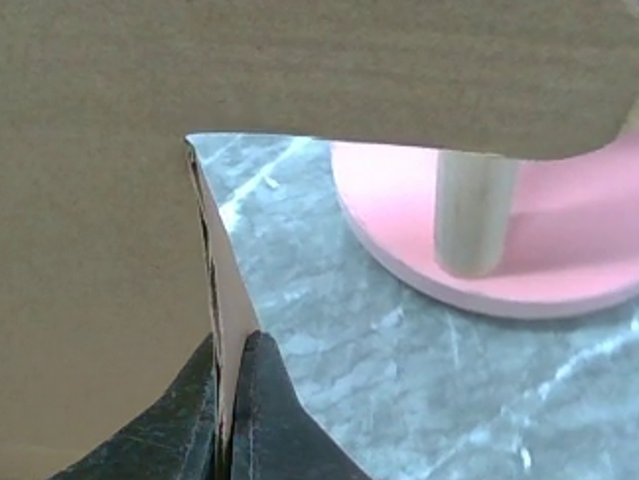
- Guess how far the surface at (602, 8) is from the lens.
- about 9.3 cm
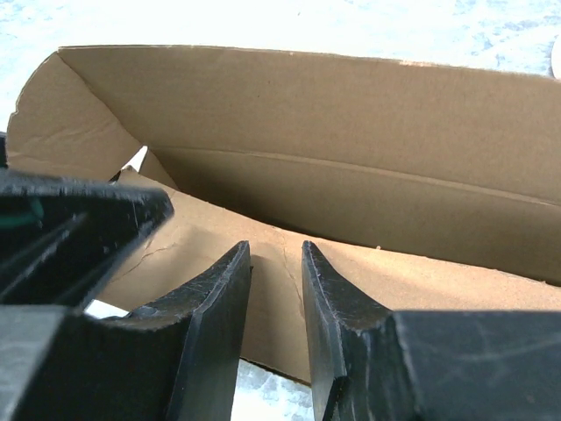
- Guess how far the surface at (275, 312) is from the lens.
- about 14.2 cm
